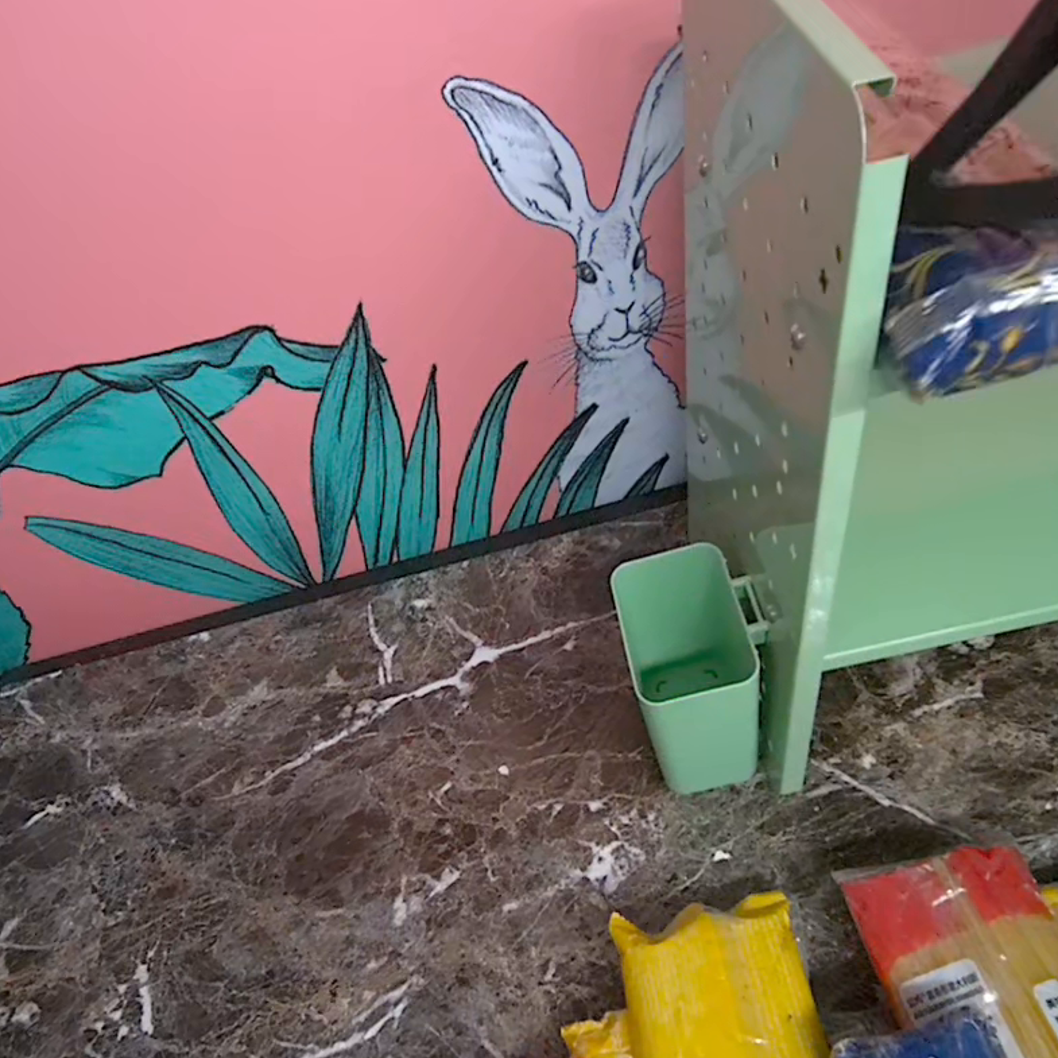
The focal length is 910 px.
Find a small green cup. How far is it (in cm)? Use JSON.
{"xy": [690, 652], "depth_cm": 51.7}
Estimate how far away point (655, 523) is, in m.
0.655
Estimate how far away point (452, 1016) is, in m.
0.471
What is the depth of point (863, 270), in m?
0.274
